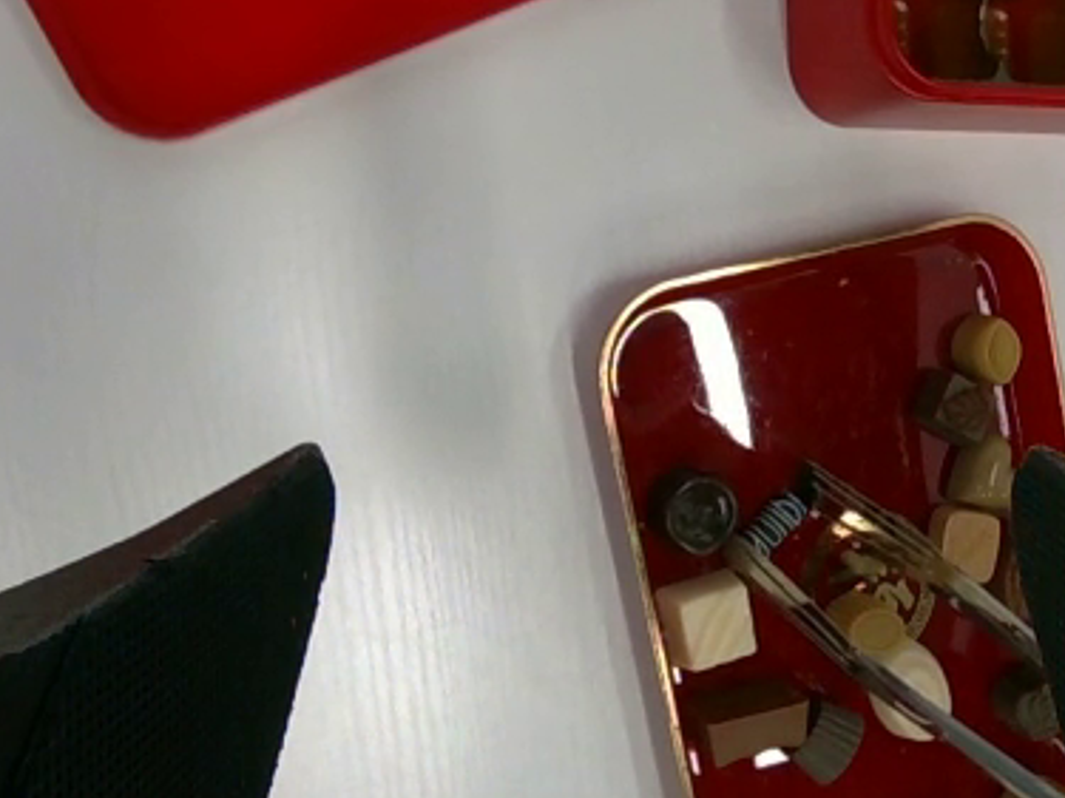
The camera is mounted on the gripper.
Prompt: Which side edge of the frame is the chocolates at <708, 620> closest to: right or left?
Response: Right

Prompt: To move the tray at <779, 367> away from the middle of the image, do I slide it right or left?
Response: Right

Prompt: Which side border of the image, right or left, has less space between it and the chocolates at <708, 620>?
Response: Right

